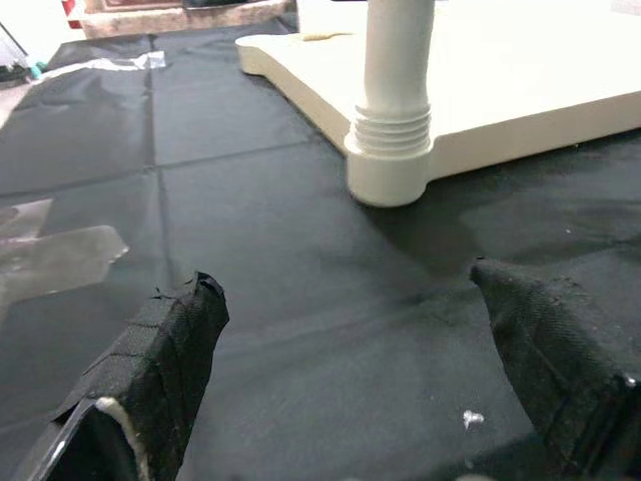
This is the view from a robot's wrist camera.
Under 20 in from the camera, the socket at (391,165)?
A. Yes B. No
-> A. Yes
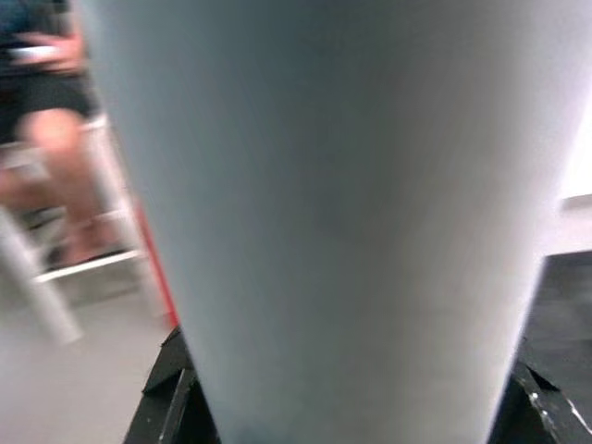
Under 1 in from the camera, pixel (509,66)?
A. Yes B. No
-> B. No
